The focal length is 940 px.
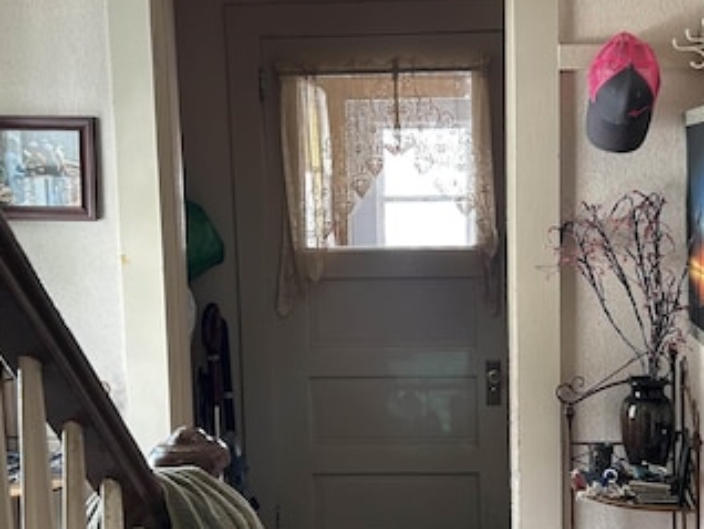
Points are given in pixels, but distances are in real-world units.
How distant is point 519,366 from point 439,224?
1030 millimetres

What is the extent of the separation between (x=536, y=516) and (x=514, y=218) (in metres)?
0.78

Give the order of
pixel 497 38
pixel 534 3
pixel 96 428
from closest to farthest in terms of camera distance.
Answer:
pixel 96 428, pixel 534 3, pixel 497 38

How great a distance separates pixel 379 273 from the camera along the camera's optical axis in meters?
3.41

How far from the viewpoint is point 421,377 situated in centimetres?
346

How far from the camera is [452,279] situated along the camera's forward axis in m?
3.38

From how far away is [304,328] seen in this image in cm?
349

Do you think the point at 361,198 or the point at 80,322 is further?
the point at 361,198

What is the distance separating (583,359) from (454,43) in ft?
4.41

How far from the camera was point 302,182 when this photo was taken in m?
3.35

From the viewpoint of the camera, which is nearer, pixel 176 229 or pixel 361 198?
pixel 176 229

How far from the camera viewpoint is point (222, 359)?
11.2 ft

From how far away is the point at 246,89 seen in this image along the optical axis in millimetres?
3371

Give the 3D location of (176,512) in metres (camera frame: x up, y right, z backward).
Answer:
(-0.31, -0.22, -1.18)

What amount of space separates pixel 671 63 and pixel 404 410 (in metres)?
1.71

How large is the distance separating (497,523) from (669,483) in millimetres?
1401

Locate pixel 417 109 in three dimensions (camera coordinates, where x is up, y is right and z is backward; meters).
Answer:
(0.53, 0.23, -3.25)

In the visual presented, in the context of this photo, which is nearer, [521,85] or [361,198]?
[521,85]

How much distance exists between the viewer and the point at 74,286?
2.59m

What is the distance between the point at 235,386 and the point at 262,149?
87 centimetres

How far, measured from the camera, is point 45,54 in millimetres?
2551

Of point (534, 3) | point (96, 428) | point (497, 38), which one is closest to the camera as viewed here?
point (96, 428)

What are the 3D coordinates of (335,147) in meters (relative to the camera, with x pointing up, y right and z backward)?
(0.41, -0.05, -3.31)
